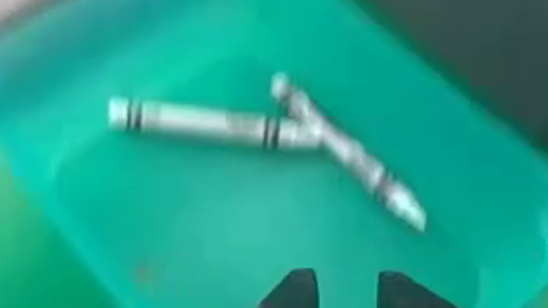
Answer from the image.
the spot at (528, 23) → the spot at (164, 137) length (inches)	6
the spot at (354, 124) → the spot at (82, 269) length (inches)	5
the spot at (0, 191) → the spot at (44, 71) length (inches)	2
